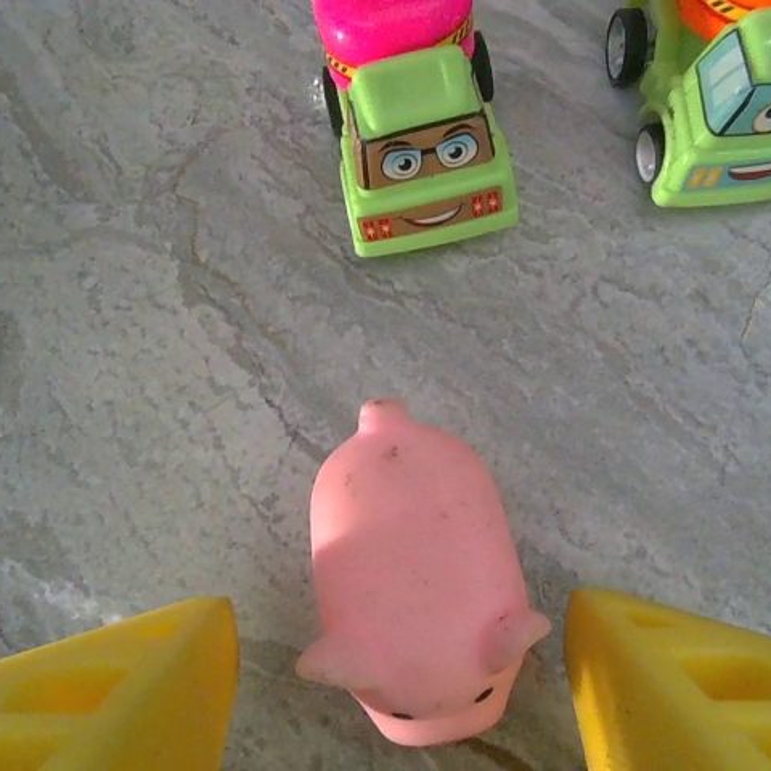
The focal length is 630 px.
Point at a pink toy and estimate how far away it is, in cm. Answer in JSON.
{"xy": [362, 31], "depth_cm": 9.4}
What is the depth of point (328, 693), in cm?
10.4
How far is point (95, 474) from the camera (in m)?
0.12
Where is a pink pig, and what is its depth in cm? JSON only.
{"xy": [429, 622], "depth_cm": 8.1}
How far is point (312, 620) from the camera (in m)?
0.11
